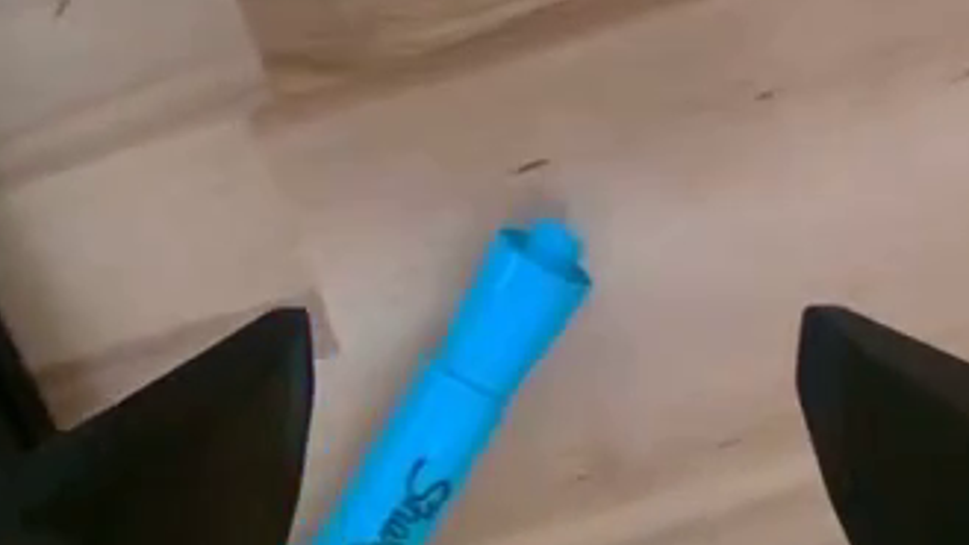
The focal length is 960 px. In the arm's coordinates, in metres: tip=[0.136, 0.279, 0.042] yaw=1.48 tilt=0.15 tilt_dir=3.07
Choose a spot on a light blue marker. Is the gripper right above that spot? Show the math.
Light blue marker: at (413, 493)
Spot straight below the gripper: (544, 263)
Error right in the image ≈ -0.021 m
Error up in the image ≈ -0.038 m
Image right, in the arm's axes = (cos(yaw), sin(yaw)) = (cos(1.48), sin(1.48)) = (0.091, 0.996)
Image up, in the arm's axes = (-sin(yaw), cos(yaw)) = (-0.996, 0.091)
Move = error right × image right + error up × image up = -0.021 × (0.091, 0.996) + (-0.038) × (-0.996, 0.091) = (0.036, -0.024) m
Target = tip + move = (0.136, 0.279) + (0.036, -0.024) = (0.172, 0.255) m
Distance to move = √(0.036² + (-0.024)²) = 0.043 m
Lined up (within 0.02 m)? 0.043 ≥ 0.02, so no
